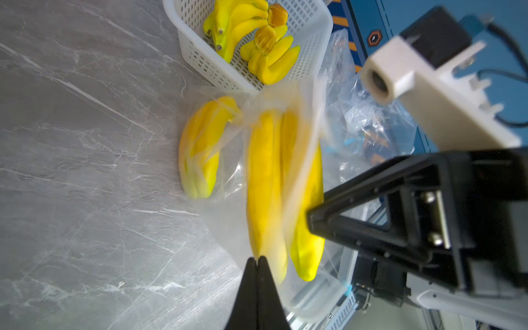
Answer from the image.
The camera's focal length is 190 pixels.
(1) I want to know the distance between the gripper fingertips and the banana located at [202, 178].
Solution: Approx. 0.191 meters
